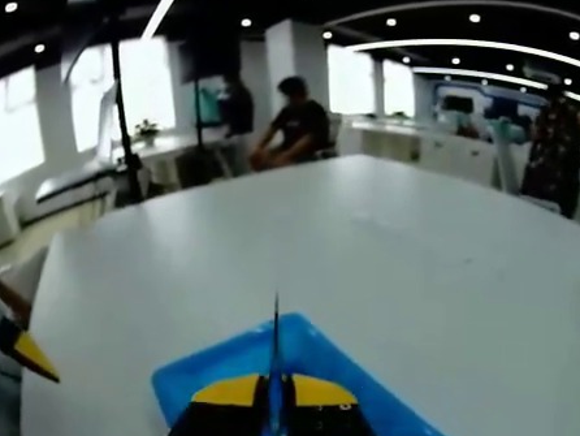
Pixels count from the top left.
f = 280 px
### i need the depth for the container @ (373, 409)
The depth is 0.5 ft.

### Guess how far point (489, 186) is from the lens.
Looks like 6.5 ft.

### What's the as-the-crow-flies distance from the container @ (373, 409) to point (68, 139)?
About 14.7 ft, straight-line.

